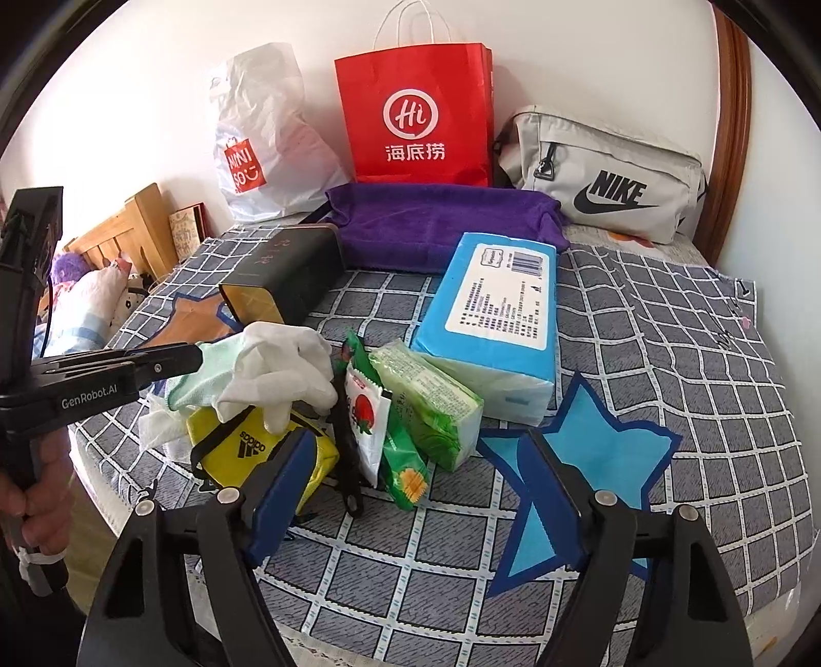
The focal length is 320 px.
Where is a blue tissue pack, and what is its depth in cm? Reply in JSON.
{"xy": [488, 325], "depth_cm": 19.4}
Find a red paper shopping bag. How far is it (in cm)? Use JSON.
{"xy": [417, 107], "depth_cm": 36.8}
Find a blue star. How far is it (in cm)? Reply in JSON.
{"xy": [620, 457], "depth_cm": 17.1}
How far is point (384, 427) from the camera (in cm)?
15.7
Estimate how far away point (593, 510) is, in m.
0.07
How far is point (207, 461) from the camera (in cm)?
16.1
